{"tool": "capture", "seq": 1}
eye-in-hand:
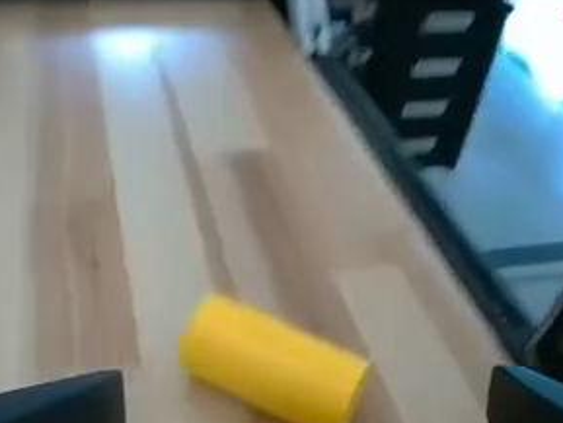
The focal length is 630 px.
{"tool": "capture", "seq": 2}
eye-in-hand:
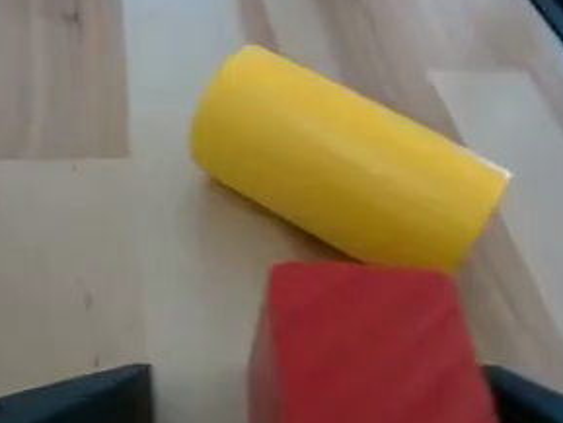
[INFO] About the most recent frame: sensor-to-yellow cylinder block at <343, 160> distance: 11.8 cm
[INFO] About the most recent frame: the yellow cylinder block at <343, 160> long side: 6.0 cm
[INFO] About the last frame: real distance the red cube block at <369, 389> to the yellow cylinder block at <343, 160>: 5.1 cm
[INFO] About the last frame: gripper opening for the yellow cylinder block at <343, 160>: 2.9 cm
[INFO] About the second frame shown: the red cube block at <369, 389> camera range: 8.4 cm
